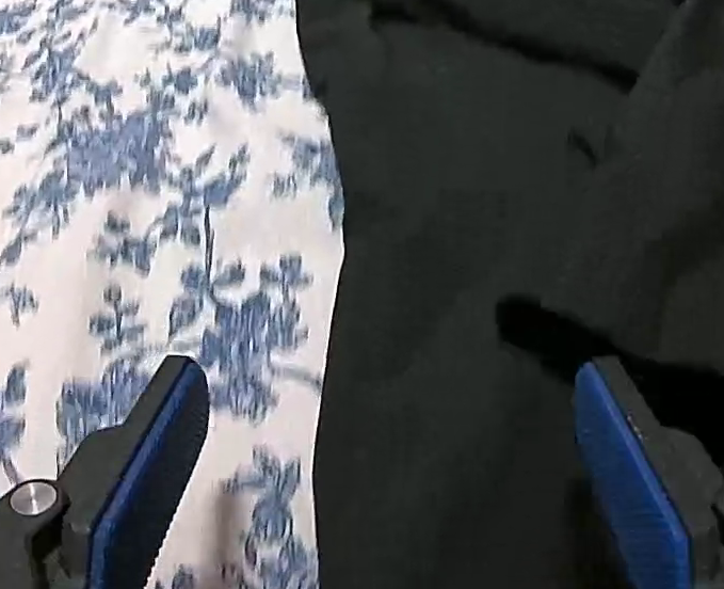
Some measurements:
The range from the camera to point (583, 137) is 23 centimeters.
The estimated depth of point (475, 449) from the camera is 14 centimeters.
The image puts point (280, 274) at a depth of 20 centimeters.
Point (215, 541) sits 13 centimeters from the camera.
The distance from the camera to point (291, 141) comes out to 24 centimeters.
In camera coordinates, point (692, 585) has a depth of 6 centimeters.
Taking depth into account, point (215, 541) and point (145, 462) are 5 centimeters apart.
